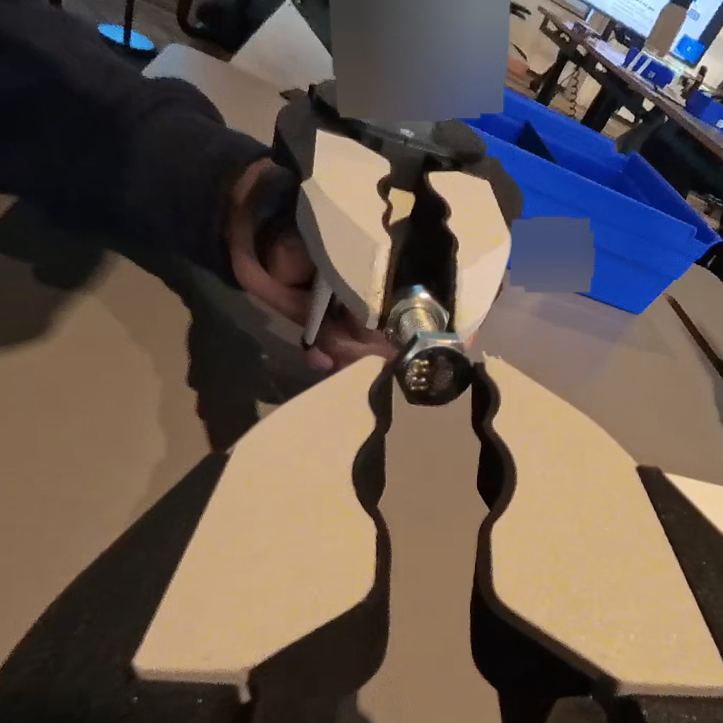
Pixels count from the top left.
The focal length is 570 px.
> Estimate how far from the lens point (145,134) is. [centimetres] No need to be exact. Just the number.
31
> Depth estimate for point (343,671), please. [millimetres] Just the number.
70
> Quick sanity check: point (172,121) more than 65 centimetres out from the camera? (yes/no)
no
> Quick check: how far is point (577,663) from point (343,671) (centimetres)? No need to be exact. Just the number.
3
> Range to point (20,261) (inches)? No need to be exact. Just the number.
12
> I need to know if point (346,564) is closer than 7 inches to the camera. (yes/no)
yes
